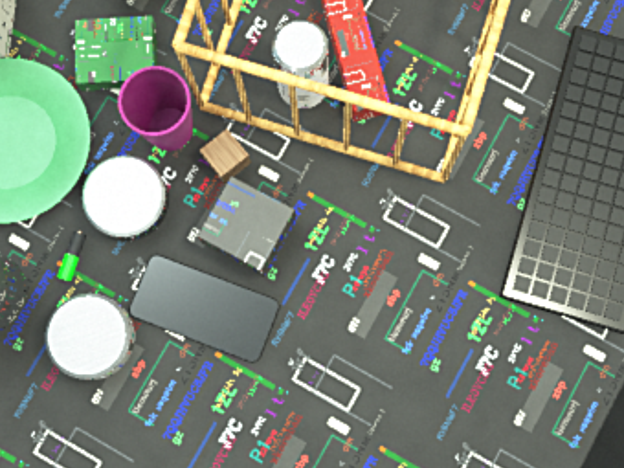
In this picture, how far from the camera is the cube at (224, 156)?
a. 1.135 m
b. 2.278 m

a

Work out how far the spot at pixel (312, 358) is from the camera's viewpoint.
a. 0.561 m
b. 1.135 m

b

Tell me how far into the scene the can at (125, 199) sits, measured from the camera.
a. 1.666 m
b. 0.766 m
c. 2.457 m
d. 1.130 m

d

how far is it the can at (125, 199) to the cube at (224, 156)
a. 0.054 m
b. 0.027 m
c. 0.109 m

c

